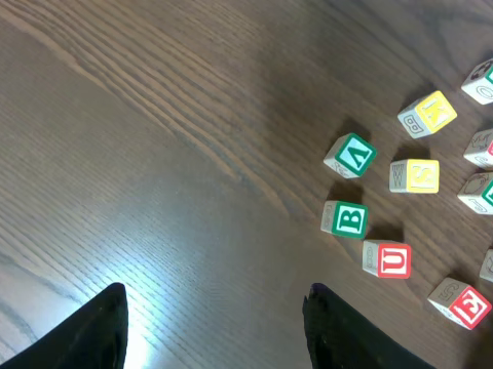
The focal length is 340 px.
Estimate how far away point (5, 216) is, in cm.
32.7
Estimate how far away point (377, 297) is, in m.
0.33
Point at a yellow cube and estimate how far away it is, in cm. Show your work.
Pixel: (413, 172)
Opposite edges: (413, 192), (415, 159)
Span in the image = √((415 - 413)² + (192 - 159)²) = 33 px
True span ≈ 3.0 cm
Depth = focal length · true span / span in the image = 340 · 3.0 / 33 = 30.9 cm
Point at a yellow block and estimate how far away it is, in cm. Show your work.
Pixel: (433, 109)
Opposite edges: (426, 98), (445, 124)
Span in the image = √((445 - 426)² + (124 - 98)²) = 32 px
True span ≈ 2.9 cm
Depth = focal length · true span / span in the image = 340 · 2.9 / 32 = 30.8 cm
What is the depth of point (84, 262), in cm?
32.6
